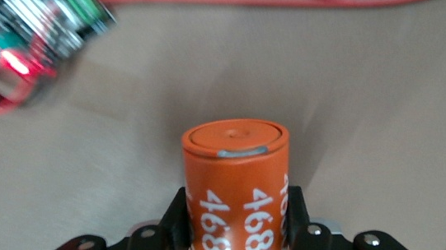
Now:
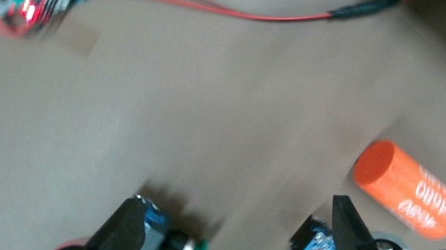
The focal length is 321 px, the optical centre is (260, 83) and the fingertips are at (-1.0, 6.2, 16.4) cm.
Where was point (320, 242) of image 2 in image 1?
out of view
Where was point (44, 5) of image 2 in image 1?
[42, 48]
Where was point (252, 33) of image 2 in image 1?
[376, 28]
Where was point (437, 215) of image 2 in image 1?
out of view
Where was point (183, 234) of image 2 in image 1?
out of view
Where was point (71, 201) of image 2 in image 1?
out of view
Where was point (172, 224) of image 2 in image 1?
out of view
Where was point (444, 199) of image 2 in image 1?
out of view
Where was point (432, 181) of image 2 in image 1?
out of view
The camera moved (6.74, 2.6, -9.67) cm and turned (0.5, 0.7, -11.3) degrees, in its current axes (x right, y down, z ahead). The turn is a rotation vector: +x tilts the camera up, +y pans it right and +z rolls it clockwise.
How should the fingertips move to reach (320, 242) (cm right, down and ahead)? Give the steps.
In image 1: out of view, so can't triangulate
Estimated depth: about 26.6 cm
Right of the camera = (x - centre x) * depth / focal length = (320 - 260) * 26.6 / 321 = 5.0 cm
Down from the camera = (y - centre y) * depth / focal length = (242 - 83) * 26.6 / 321 = 13.2 cm
From the fingertips = (right, down, depth) - fingertips = (5.0, 13.2, 26.6) - (-1.0, 6.2, 16.4) = (6.0, 7.0, 10.2) cm
Between the fingers? no
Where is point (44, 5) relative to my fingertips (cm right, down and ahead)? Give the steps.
In image 1: (42, 48)
Lens distortion: small
Without the rotation = (42, 48) rotated by (-0.5, -0.7, 11.3) degrees = (48, 8)
Disparity in x = 48 - 44 = 4 px, too small to triangulate
Estimated depth: about 23.1 cm
Right of the camera: about -15.8 cm
Down from the camera: about -5.7 cm
From the fingertips = (right, down, depth) - fingertips = (-15.8, -5.7, 23.1) - (-1.0, 6.2, 16.4) = (-14.8, -11.9, 6.7) cm
Between the fingers? no
